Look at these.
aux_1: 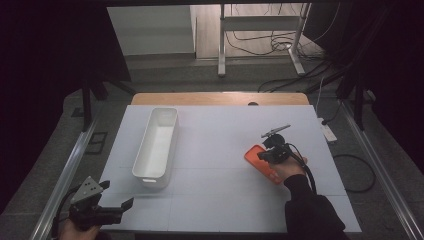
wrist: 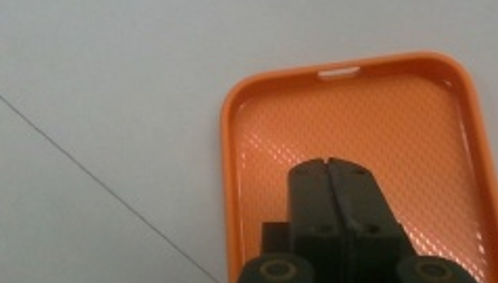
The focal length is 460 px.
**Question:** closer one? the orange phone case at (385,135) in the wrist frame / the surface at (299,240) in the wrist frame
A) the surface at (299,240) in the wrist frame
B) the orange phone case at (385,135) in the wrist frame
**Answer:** A

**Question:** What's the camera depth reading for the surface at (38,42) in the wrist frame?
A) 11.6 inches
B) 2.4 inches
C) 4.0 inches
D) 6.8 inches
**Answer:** D

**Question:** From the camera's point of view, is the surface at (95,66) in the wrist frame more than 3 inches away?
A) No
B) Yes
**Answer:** B

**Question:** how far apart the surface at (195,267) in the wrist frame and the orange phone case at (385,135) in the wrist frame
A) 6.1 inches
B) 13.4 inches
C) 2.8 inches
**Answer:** C

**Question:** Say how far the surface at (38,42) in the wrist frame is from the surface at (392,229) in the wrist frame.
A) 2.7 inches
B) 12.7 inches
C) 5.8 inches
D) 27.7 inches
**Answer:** C

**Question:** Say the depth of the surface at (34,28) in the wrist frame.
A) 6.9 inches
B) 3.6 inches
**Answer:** A

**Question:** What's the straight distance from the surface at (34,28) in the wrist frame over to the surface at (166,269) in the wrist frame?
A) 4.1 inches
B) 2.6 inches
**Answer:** A

